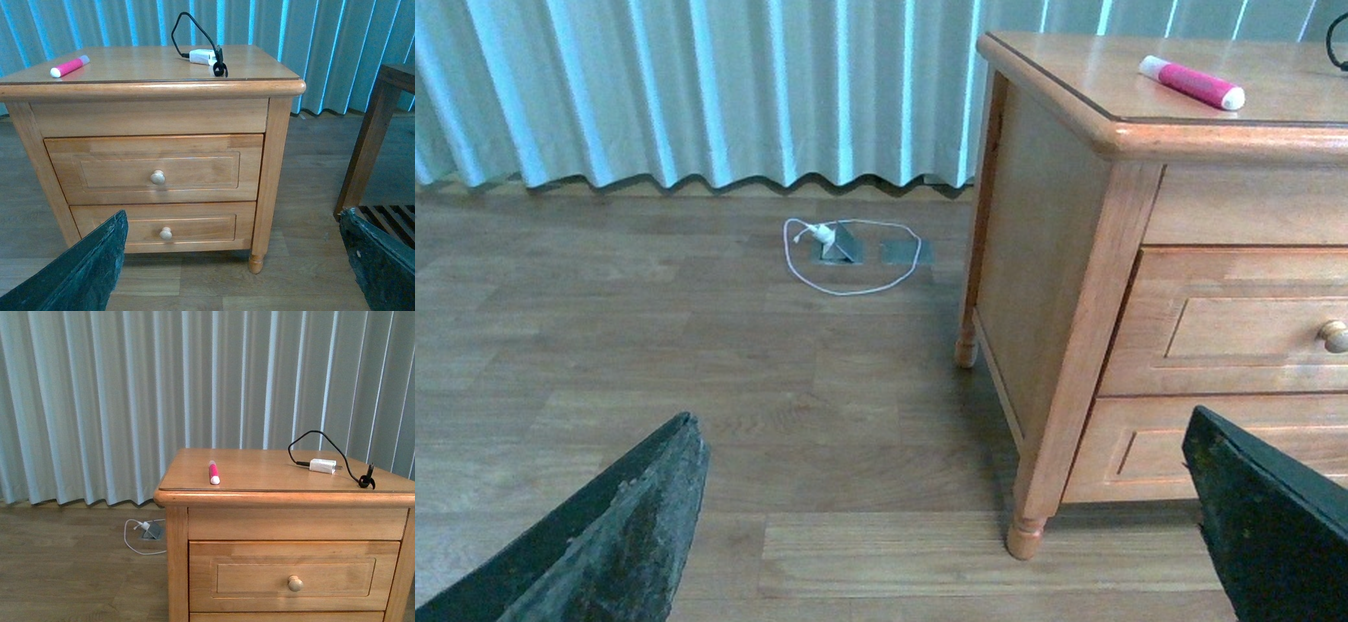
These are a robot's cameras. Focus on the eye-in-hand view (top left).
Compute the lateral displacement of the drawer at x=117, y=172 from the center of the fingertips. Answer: 0.173 m left
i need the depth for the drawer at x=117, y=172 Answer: 0.464 m
